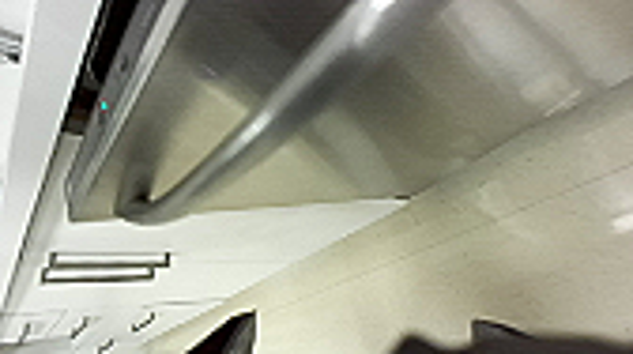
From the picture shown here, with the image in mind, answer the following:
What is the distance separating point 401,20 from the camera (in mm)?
161

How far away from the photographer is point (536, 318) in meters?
0.703

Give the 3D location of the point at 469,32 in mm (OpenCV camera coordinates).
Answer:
(128, -121, 284)

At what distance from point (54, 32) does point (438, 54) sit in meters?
0.328

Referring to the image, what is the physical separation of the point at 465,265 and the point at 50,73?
84.8 centimetres

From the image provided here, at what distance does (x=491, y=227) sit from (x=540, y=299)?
0.560 ft

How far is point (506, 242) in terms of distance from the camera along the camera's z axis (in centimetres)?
76.2

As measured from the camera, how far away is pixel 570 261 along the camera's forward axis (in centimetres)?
67.5

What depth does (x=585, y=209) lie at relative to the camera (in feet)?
2.195

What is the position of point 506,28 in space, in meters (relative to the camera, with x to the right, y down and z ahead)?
(0.166, -0.130, 0.296)

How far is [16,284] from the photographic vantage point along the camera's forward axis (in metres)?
0.818

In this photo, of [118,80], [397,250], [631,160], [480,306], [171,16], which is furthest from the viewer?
[397,250]

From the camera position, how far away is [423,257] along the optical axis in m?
0.902

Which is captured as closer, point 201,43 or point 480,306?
point 201,43

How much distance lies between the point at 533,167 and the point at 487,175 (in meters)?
0.095

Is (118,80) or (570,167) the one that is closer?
(118,80)

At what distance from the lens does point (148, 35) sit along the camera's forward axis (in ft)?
0.732

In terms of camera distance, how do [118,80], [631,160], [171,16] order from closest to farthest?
[171,16] → [118,80] → [631,160]

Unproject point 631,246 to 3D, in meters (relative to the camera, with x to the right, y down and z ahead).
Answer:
(0.572, 0.127, 0.616)

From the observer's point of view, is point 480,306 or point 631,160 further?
point 480,306

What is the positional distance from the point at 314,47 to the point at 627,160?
73.6 cm

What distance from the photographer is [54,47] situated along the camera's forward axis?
296 mm

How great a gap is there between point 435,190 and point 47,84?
82.4 centimetres
